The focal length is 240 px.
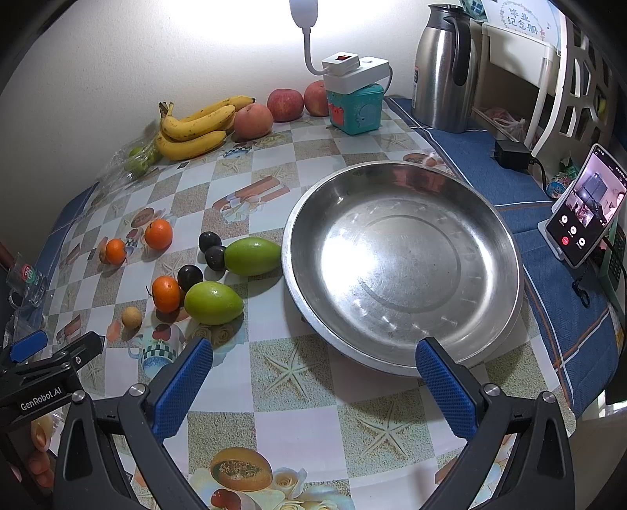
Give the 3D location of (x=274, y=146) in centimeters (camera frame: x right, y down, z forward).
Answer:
(-6.2, -20.5, 35.8)

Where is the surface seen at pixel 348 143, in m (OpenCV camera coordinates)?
(0.058, -0.199, 0.340)

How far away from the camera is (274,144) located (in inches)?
14.27

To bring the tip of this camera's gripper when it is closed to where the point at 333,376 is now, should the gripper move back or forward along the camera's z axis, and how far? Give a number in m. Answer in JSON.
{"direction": "forward", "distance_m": 0.047}

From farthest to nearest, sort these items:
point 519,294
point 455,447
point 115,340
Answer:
point 115,340
point 519,294
point 455,447

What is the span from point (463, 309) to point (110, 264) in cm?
46.2

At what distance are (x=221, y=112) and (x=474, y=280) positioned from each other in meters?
0.472

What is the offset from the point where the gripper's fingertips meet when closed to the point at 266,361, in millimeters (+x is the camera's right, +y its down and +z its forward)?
(-39, 40, 59)

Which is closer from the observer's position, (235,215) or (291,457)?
(291,457)

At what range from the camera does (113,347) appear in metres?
0.203

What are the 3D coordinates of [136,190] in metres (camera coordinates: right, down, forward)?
(-0.352, -0.158, 0.366)

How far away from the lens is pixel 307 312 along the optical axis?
0.570ft

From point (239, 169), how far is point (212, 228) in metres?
0.117

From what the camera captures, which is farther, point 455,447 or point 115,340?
point 115,340

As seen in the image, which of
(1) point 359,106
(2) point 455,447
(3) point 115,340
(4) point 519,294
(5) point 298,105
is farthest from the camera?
(5) point 298,105

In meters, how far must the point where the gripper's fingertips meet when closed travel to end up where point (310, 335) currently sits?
0.070

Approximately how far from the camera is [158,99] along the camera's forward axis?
1.226 feet

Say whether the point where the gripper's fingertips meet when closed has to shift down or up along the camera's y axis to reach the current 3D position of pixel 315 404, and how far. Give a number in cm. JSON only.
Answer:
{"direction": "down", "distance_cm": 6.7}

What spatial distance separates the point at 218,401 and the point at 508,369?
260 mm

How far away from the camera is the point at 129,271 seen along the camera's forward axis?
0.262m

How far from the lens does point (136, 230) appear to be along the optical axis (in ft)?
0.999

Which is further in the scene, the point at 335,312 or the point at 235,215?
the point at 235,215

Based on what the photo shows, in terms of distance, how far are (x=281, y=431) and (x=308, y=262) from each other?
0.149 metres

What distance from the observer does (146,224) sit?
30.7 cm

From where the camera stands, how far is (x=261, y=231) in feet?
0.865

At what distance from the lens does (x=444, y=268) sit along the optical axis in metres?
0.213

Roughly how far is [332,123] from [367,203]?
0.220m
